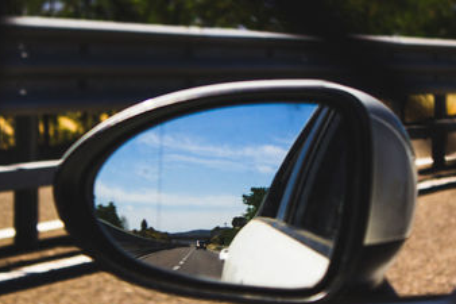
Figure out the length of the mirror housing at (362, 201). 230 millimetres
Give the depth of the mirror housing at (362, 201) relative to the camera. 653 millimetres
